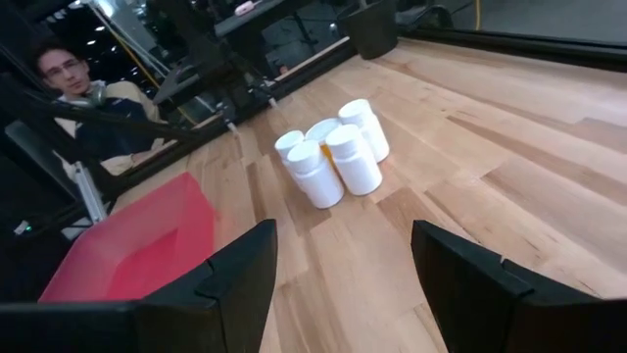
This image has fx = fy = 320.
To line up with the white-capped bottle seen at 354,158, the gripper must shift right.
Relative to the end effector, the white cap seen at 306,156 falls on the left.
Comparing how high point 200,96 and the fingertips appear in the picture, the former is higher.
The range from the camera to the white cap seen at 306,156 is 32 centimeters.
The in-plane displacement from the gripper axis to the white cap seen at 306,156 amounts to 2 centimeters to the left and 4 centimeters down.
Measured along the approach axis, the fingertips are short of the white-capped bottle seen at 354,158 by 21 centimeters.
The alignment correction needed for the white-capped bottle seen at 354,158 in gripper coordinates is 2 centimeters to the right and 4 centimeters down.
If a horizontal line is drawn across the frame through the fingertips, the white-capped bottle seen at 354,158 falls above it.
